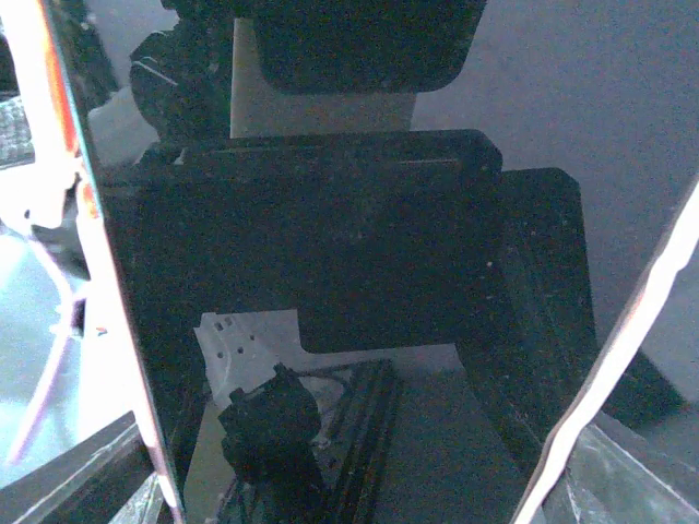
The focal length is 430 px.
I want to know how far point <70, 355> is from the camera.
0.472 m

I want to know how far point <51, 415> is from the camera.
0.433 m

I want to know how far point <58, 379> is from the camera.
0.457 m

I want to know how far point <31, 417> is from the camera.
0.438 m

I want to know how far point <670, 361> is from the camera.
0.305 m

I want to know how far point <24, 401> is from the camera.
0.453 m

